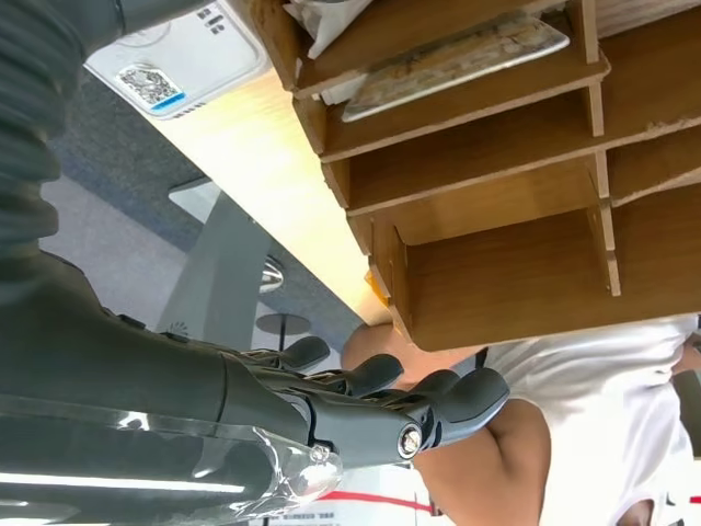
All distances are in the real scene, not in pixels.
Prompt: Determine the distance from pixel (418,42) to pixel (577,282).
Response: 5.4 in

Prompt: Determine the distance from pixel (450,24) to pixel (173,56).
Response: 5.2 in

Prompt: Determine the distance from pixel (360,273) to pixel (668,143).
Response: 12.7 in

